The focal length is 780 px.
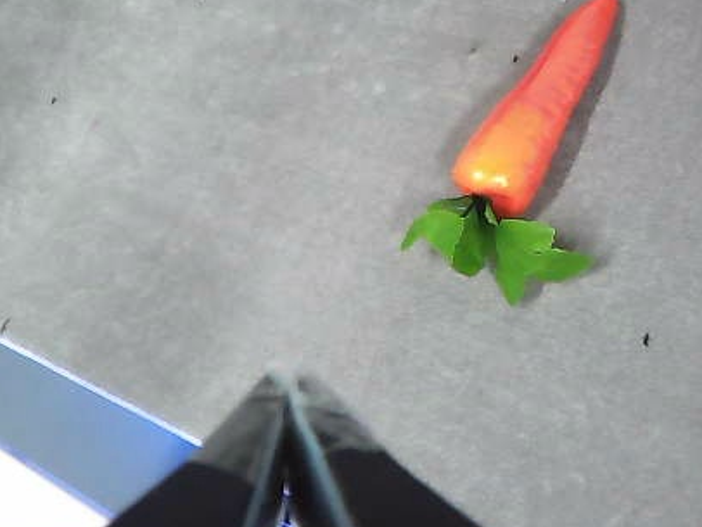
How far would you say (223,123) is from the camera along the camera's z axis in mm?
468

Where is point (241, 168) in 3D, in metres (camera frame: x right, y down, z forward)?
(-0.064, -0.056, 0.453)

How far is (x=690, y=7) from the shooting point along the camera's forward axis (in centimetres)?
41.5

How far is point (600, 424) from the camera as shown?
35.3cm

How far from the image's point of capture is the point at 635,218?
383 mm

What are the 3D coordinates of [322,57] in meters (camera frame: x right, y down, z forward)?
(-0.017, -0.124, 0.467)

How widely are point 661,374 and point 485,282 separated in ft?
0.285

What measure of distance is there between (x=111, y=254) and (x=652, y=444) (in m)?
0.302

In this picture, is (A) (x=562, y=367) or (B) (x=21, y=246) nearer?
(A) (x=562, y=367)

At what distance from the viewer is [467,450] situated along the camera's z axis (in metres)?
0.364

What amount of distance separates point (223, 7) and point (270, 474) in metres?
0.449

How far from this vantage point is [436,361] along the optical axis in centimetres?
38.2

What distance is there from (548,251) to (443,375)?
0.078 meters

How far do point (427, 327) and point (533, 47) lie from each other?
167 mm

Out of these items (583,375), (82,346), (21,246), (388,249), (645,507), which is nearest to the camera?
(645,507)

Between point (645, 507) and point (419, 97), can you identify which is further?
point (419, 97)

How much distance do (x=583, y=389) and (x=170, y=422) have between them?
205mm

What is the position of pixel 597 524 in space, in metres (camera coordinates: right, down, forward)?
(0.102, 0.109, 0.339)

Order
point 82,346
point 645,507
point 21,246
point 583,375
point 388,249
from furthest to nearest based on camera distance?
point 21,246
point 82,346
point 388,249
point 583,375
point 645,507

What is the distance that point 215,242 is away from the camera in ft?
1.441

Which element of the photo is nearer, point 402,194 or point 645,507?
point 645,507

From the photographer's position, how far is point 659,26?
1.365ft

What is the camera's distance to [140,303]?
43.7cm
